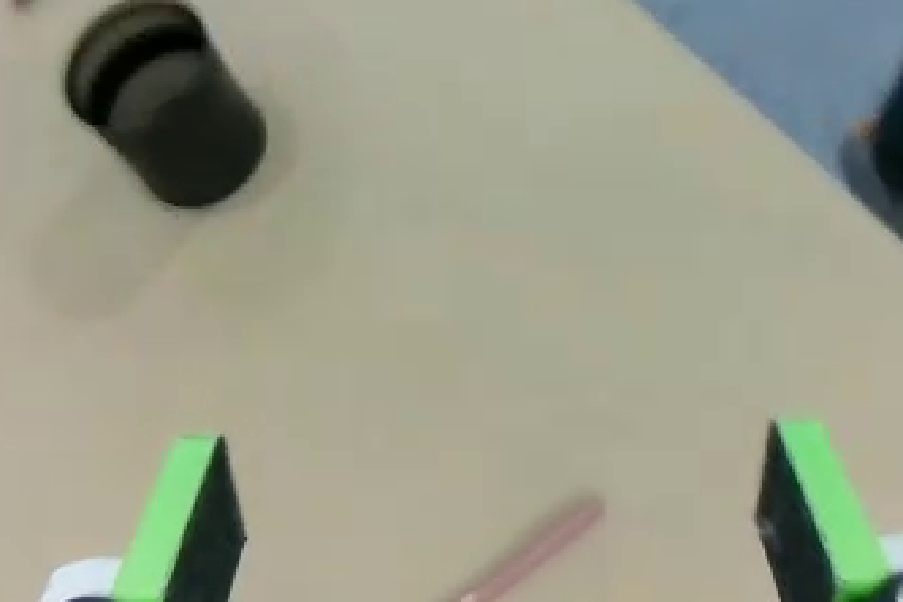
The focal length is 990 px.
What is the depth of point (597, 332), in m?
0.496
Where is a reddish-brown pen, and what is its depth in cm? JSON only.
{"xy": [581, 513], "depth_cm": 45.5}
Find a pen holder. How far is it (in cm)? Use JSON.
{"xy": [196, 120], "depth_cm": 49.0}
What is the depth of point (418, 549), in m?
0.458
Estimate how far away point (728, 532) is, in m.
0.445
